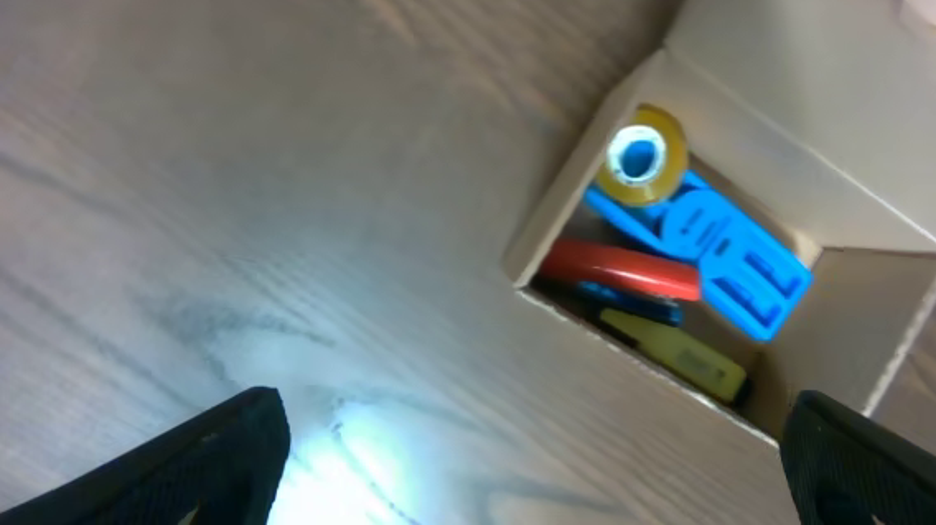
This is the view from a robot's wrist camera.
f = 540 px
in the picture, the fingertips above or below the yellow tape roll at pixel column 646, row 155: below
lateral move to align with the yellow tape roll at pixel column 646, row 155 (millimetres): right by 67
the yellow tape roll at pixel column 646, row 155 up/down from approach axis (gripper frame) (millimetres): down by 26
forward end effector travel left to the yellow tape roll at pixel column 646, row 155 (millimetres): 228
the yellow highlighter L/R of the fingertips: right
